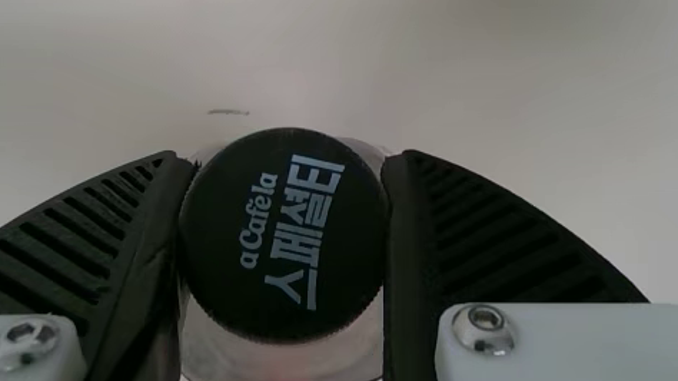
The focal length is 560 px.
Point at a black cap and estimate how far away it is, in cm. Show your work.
Position in the image: (285, 215)
Edges: (283, 129), (283, 341)
Apparent span = 341 - 129 = 212 px
True span ≈ 3.8 cm
Depth = focal length · true span / apparent span = 560 · 3.8 / 212 = 10.0 cm
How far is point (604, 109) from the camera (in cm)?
35.9
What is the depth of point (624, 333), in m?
0.067
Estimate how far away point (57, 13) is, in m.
0.321
